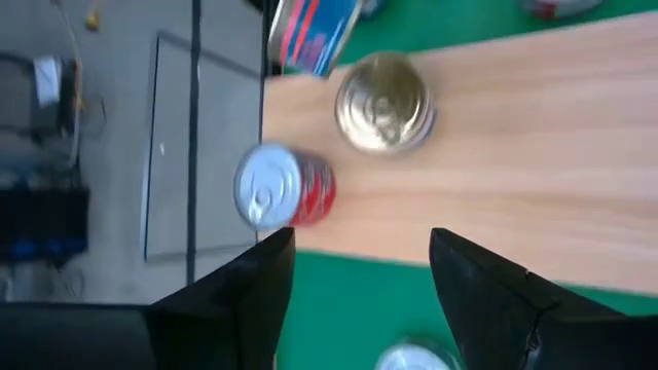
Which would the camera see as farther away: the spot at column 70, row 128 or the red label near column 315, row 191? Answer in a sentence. When the spot at column 70, row 128 and the red label near column 315, row 191 are compared by camera distance, the farther is the spot at column 70, row 128.
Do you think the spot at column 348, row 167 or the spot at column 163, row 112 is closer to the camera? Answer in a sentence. Between the spot at column 348, row 167 and the spot at column 163, row 112, the one more in the foreground is the spot at column 348, row 167.
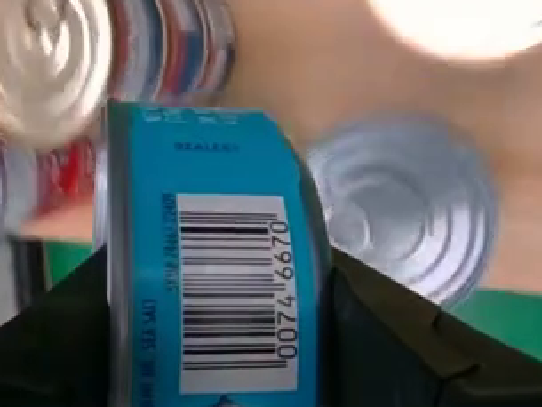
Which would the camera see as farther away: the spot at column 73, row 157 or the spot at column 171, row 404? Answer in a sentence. When the spot at column 73, row 157 and the spot at column 171, row 404 are compared by camera distance, the farther is the spot at column 73, row 157.
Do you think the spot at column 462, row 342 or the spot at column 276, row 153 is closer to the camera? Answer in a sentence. Between the spot at column 462, row 342 and the spot at column 276, row 153, the one more in the foreground is the spot at column 462, row 342.
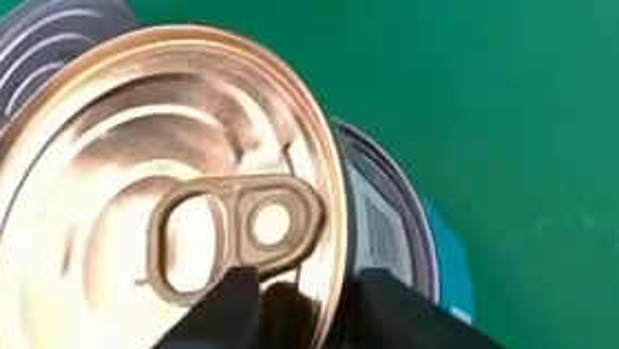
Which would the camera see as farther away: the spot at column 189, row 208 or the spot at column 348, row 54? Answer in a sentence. When the spot at column 189, row 208 and the spot at column 348, row 54 are compared by camera distance, the farther is the spot at column 348, row 54.
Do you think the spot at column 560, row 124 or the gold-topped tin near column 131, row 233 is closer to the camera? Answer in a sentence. Between the spot at column 560, row 124 and the gold-topped tin near column 131, row 233, the one more in the foreground is the gold-topped tin near column 131, row 233.
